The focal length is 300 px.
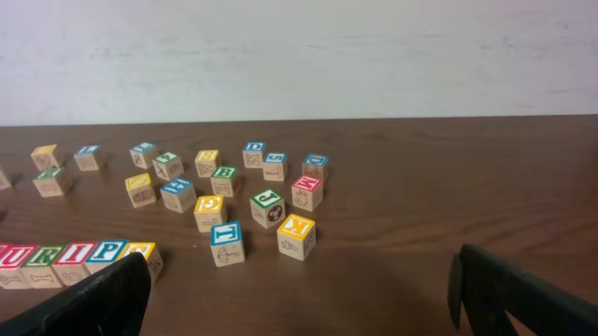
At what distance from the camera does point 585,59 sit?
549 millimetres

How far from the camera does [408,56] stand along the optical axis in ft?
1.831

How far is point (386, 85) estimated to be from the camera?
0.586 m

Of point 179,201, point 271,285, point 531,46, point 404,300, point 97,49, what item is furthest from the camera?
point 97,49

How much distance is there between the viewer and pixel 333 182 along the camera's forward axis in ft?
1.402

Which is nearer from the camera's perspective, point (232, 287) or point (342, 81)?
point (232, 287)

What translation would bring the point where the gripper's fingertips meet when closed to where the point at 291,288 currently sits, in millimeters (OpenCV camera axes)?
(-4, 80, 187)

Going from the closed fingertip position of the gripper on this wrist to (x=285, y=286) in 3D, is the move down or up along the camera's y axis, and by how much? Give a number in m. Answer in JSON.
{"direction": "down", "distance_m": 0.078}

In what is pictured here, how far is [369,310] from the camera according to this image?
26.0 cm

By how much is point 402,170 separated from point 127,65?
1.796 feet

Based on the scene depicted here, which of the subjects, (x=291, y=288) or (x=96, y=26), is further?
(x=96, y=26)

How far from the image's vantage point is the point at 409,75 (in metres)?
0.575

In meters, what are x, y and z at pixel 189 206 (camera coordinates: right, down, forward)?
(-0.138, 0.052, 0.391)

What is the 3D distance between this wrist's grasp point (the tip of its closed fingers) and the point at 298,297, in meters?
0.198

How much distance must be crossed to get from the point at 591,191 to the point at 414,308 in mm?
317

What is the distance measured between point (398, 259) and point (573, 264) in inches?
6.50

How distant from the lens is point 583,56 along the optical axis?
54.6 centimetres

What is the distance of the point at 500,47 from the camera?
54.4 cm

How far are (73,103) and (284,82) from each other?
45.3 centimetres

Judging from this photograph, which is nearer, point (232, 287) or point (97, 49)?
point (232, 287)

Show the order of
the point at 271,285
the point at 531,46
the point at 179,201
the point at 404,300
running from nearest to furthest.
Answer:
the point at 404,300, the point at 271,285, the point at 179,201, the point at 531,46

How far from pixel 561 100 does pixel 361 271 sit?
23.15 inches

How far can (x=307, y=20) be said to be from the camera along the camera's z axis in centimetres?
53.4

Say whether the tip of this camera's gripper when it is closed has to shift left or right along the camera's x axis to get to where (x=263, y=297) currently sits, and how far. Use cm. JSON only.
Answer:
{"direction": "left", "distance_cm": 3.0}

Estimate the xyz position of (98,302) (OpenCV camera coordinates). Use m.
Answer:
(-0.045, 0.031, 0.069)

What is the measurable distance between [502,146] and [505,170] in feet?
0.264

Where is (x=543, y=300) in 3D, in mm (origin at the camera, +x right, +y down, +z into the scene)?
(50, 27, 60)
